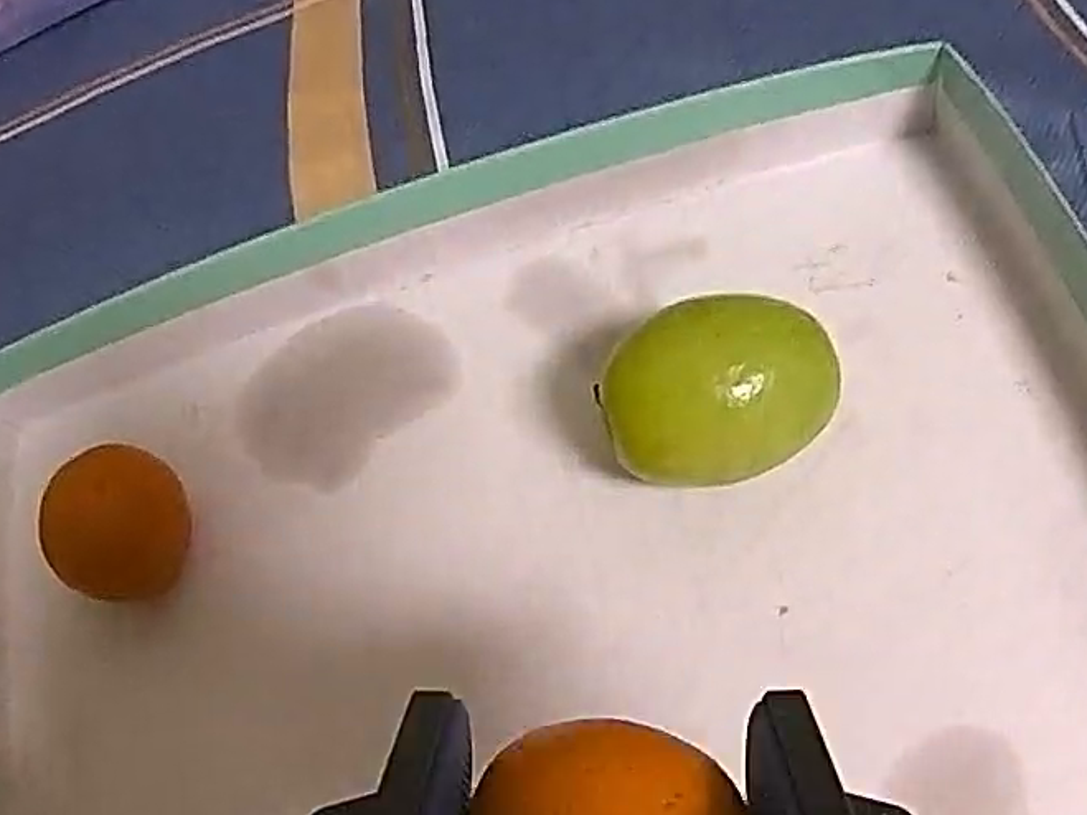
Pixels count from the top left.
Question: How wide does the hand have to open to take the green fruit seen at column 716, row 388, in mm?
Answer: 48

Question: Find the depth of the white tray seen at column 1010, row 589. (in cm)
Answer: 20.0

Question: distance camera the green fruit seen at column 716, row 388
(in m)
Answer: 0.197

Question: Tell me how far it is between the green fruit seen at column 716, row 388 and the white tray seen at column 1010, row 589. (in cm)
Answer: 7.6

